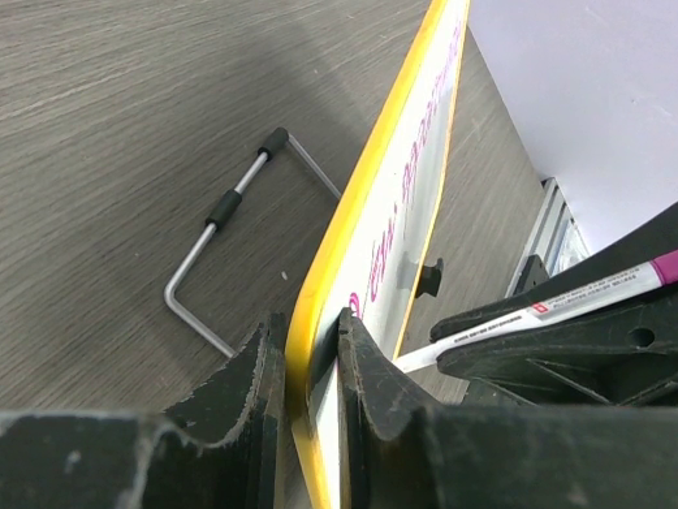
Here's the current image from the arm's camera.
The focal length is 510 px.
Prompt: Distance from the spot at <34, 359> to the spot at <531, 61>?
(A) 381 millimetres
(B) 1238 millimetres
(C) 687 millimetres
(D) 2230 millimetres
Response: C

Prompt: Distance from the spot at <591, 31> to the spot at <69, 189>?
(A) 1297 millimetres
(B) 648 millimetres
Response: B

Prompt: Distance from the spot at <87, 173> to the spot at <176, 357>?
(A) 190 millimetres
(B) 96 millimetres
(C) 49 millimetres
Response: B

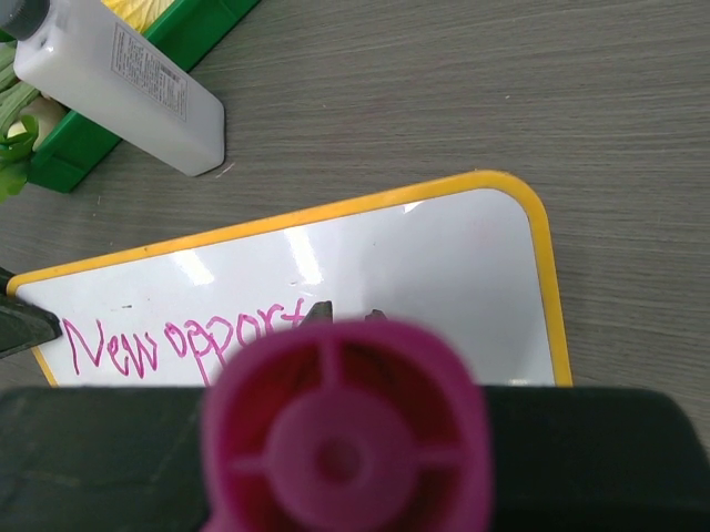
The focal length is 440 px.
Prompt: Distance from the spot at <176, 47> to the spot at <568, 115>?
(A) 381 millimetres
(B) 203 millimetres
Response: A

Prompt: Distance from the spot at <194, 210> to the spot at <638, 238>?
(A) 360 millimetres
(B) 726 millimetres
Response: A

Prompt: Distance from the spot at <631, 154> to the spot at <297, 120>?
(A) 259 millimetres
(B) 483 millimetres
(C) 1672 millimetres
(D) 899 millimetres
Response: A

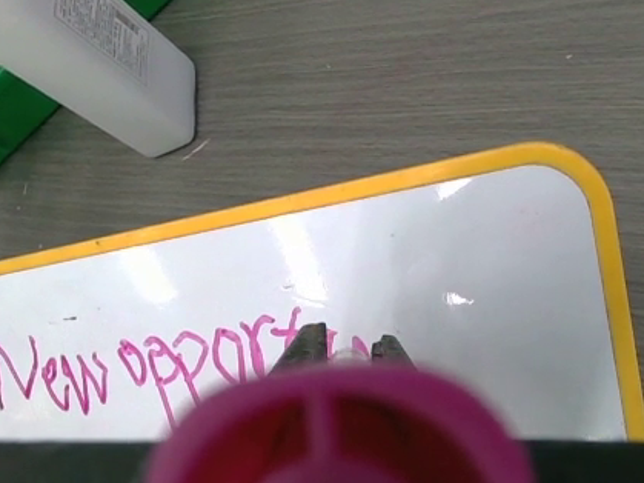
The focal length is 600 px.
Prompt: Distance from the spot at <26, 166> to the spot at <318, 263>?
(A) 788 millimetres
(B) 433 millimetres
Response: B

Prompt: Distance from the spot at <137, 309> to the spot at <398, 308>?
(A) 69 millimetres
(B) 46 millimetres
(C) 103 millimetres
Response: C

Prompt: Distance from the spot at <377, 8> to the spot at <248, 343>?
(A) 143 millimetres
(B) 75 millimetres
(C) 273 millimetres
Response: C

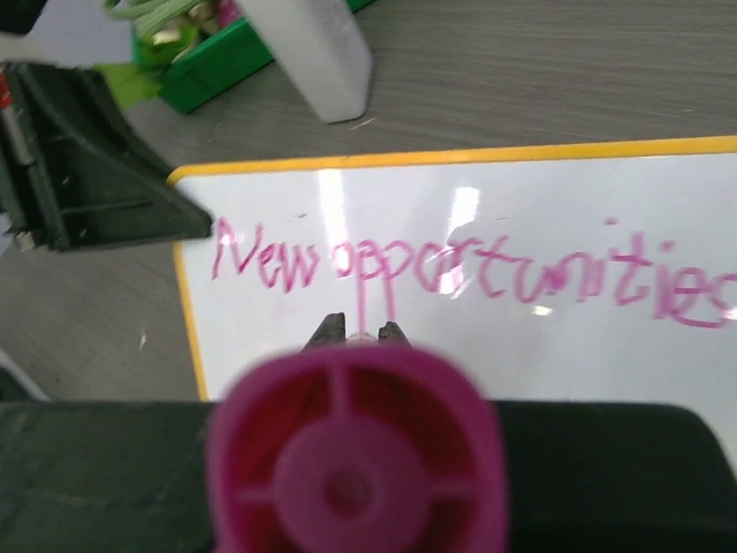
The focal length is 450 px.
Prompt: Distance from the spot at <81, 239> to the spot at <357, 150>?
(A) 44 millimetres
(B) 77 millimetres
(C) 236 millimetres
(D) 135 millimetres
Response: C

Prompt: Distance from the spot at <235, 264> to the spot at <130, 217>?
(A) 14 millimetres
(B) 65 millimetres
(C) 30 millimetres
(D) 6 millimetres
Response: B

Prompt: Distance from the spot at <287, 274> to the spot at <337, 224>?
(A) 44 millimetres
(B) 65 millimetres
Response: A

